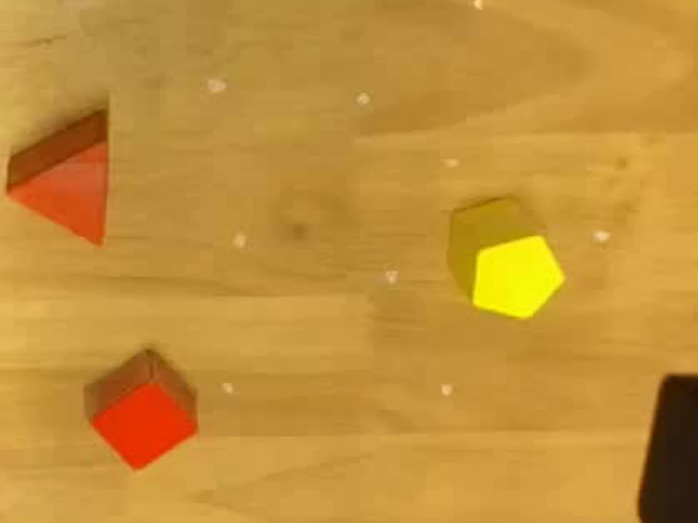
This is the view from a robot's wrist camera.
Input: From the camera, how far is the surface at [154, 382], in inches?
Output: 22.3 inches
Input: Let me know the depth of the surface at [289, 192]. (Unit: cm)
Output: 56.4 centimeters
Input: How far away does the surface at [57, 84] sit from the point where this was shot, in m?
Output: 0.521 meters
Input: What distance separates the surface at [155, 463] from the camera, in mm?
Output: 613 millimeters
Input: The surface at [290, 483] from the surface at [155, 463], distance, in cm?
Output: 7.1 centimeters
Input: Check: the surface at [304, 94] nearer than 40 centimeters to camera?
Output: nope
